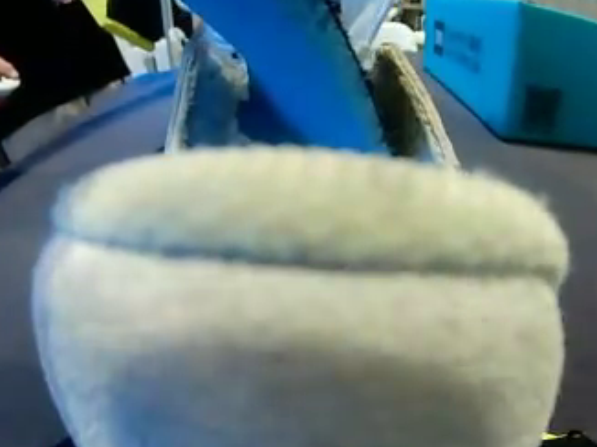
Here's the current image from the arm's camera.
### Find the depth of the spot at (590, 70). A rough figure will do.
11 in

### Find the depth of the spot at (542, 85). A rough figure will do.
12 in

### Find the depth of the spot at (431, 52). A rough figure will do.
22 in

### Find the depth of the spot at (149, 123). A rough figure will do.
19 in

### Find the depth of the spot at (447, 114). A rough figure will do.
16 in

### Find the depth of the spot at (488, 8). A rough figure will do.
13 in

